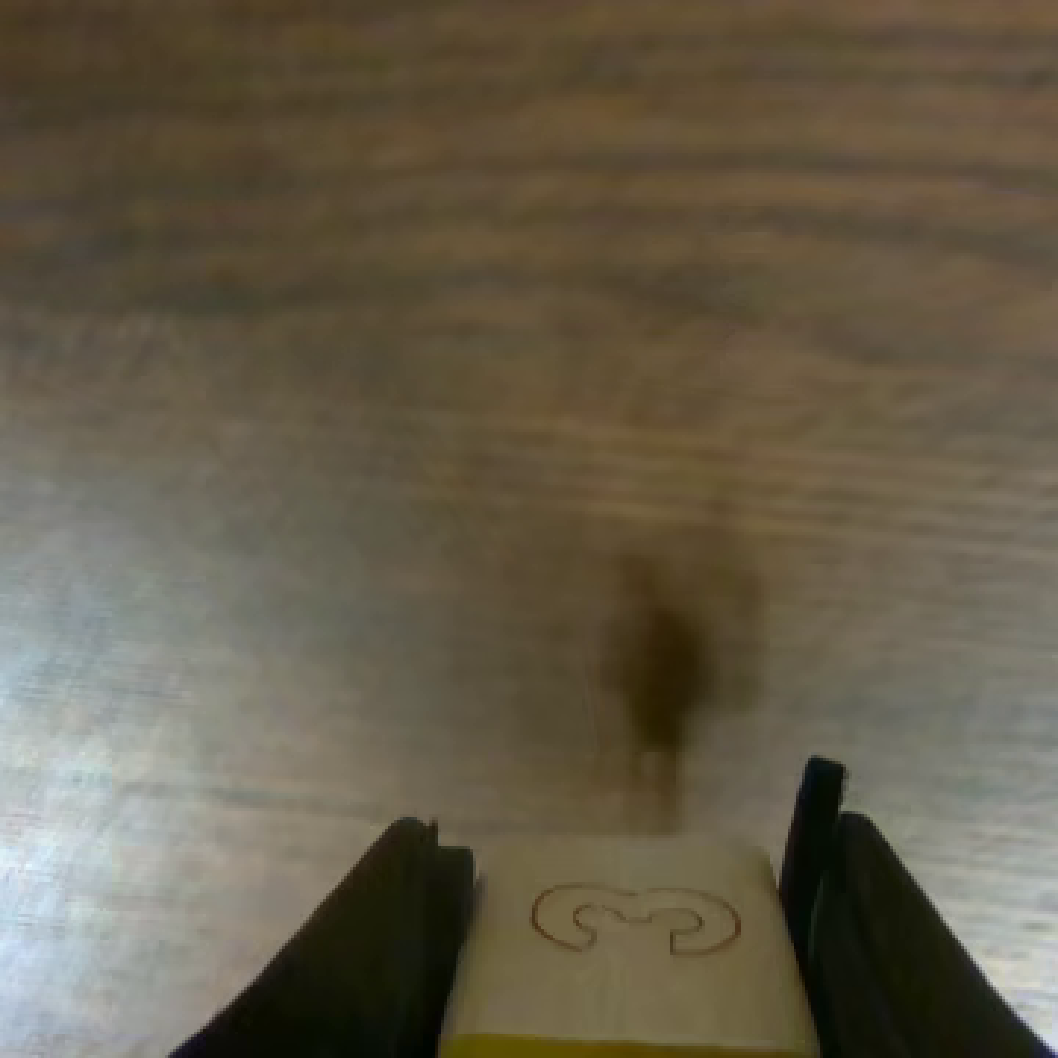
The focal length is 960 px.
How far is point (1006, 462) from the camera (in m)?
0.104
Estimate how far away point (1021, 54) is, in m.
0.095
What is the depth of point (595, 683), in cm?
11.5
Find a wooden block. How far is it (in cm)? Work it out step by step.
Position in the image: (624, 959)
Edge pixels: (465, 947), (789, 947)
Apparent span = 789 − 465 = 324 px
Physical span ≈ 2.8 cm
Distance from the camera = focal length × physical span ÷ apparent span = 960 × 2.8 ÷ 324 = 8.3 cm
